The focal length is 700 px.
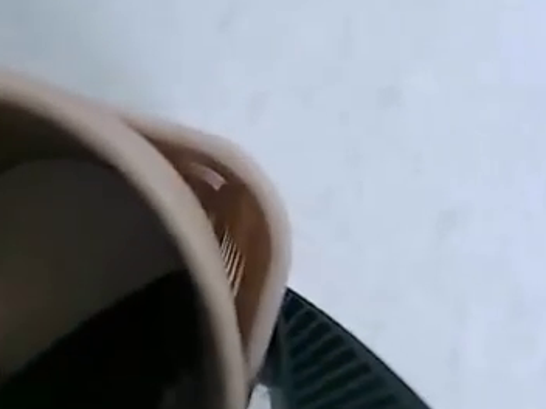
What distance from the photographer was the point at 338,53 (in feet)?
0.752

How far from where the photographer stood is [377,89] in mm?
231

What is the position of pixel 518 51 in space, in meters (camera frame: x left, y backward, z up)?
(-0.081, -0.234, 0.050)

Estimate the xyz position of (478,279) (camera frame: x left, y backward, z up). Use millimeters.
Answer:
(-70, -245, -26)

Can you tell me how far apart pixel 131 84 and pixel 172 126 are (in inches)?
1.09

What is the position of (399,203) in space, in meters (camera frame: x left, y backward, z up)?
(-0.043, -0.238, 0.000)

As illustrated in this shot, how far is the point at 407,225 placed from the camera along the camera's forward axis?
0.240 meters

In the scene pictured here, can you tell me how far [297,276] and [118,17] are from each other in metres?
0.104

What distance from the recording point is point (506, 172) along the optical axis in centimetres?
23.9

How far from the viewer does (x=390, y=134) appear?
0.234 m

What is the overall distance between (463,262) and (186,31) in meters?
0.122

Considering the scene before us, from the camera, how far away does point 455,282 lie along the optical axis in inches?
9.62

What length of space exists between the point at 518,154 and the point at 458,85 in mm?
31

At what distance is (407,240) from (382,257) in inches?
0.40

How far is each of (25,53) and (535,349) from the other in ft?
0.655

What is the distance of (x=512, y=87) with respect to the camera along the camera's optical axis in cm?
23.5

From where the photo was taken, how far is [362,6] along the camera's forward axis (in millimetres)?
228

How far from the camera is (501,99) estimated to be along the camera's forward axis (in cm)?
23.5
